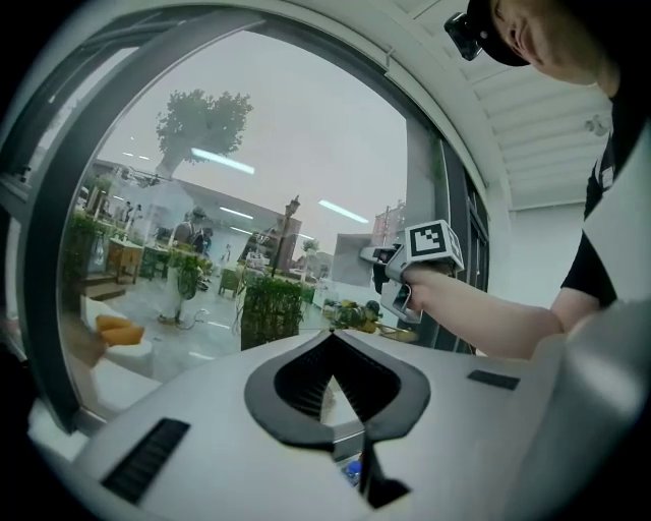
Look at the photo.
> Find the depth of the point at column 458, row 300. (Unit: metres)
0.172
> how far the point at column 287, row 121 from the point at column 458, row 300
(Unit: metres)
0.891
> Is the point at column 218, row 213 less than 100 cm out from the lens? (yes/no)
Yes
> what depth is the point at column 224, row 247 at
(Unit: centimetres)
50.2
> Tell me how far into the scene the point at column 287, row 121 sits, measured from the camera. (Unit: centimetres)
57.4
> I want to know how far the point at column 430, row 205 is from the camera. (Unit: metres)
0.966
